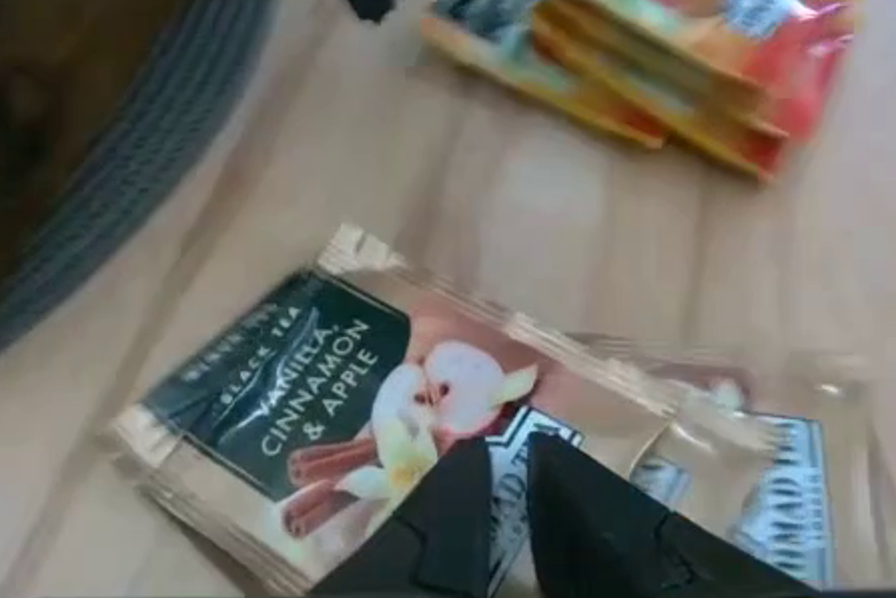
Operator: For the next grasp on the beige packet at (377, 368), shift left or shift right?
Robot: Left
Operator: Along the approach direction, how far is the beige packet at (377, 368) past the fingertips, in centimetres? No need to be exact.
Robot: Approximately 2 cm
